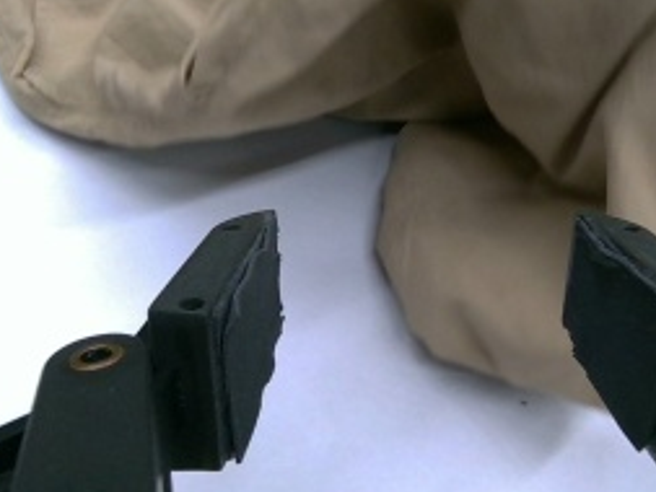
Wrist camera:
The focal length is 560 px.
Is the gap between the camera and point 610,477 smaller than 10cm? no
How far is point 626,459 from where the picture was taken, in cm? Somewhere near 21.1cm.
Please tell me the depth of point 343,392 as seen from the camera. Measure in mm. 203mm from the camera.
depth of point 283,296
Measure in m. Close to 0.225m.
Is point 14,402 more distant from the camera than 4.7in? yes
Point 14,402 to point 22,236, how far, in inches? Around 2.6in, point to point.
